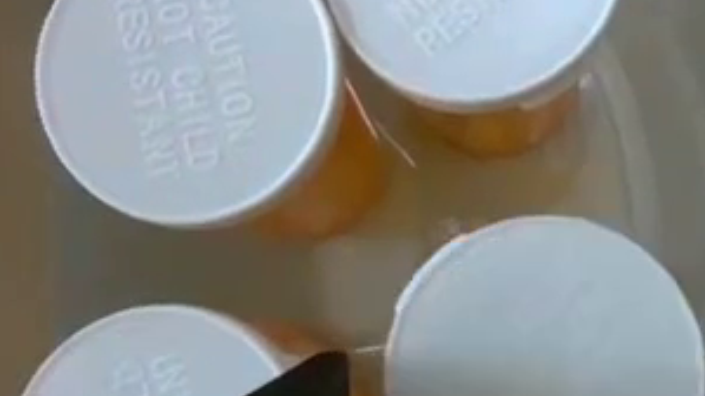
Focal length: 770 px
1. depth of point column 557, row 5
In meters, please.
Roughly 0.104 meters from the viewpoint.
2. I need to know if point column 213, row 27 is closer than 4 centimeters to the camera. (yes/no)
no
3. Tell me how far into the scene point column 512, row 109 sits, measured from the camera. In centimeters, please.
It's 11.1 centimeters away.
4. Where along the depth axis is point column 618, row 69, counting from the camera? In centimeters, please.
Depth: 16.5 centimeters.
